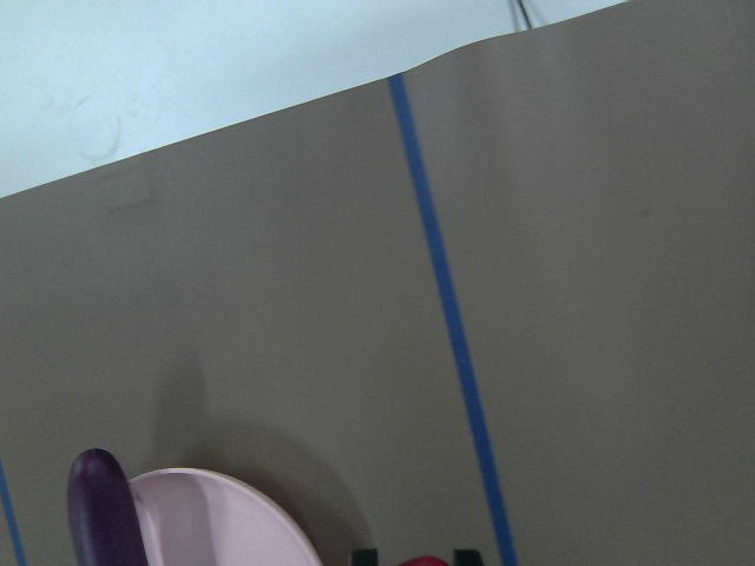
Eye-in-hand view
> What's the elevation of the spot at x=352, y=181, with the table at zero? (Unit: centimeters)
0.0
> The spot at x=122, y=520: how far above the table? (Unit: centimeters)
5.4
